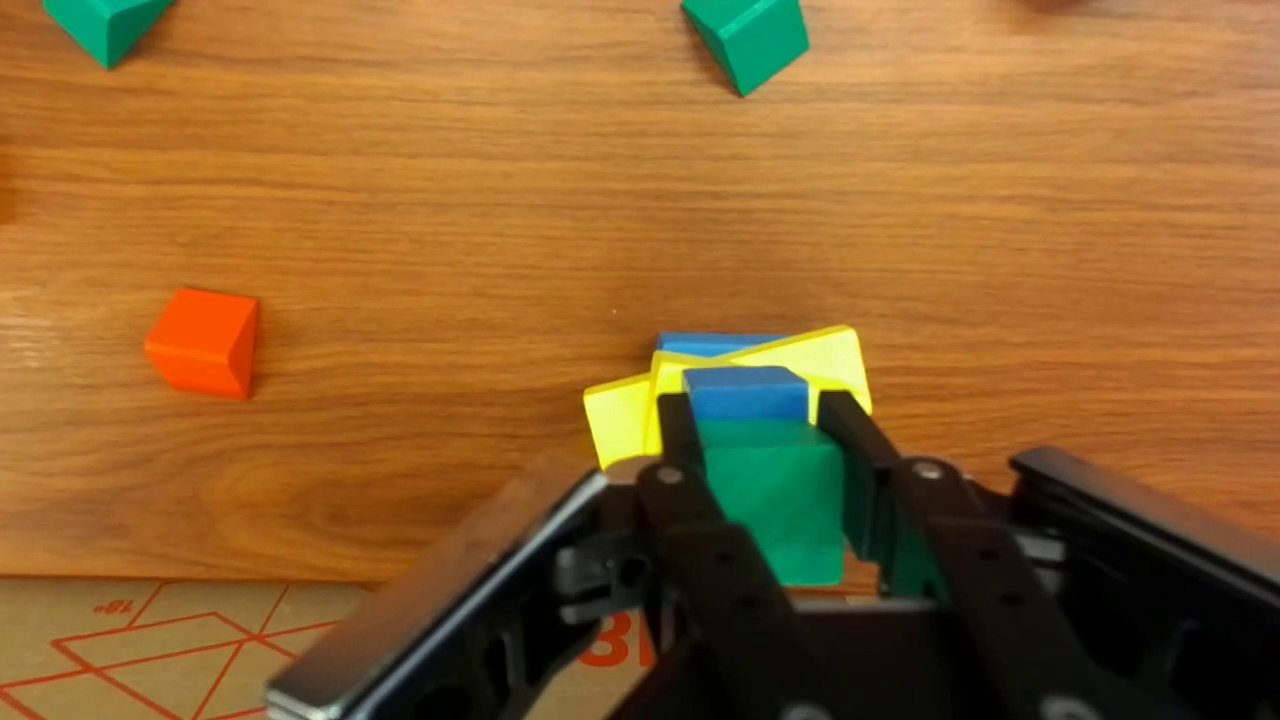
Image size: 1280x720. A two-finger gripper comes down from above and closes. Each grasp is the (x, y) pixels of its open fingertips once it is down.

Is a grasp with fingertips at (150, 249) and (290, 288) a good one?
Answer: No

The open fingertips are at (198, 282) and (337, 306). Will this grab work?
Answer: No

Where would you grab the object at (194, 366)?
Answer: [[141, 333], [280, 358]]

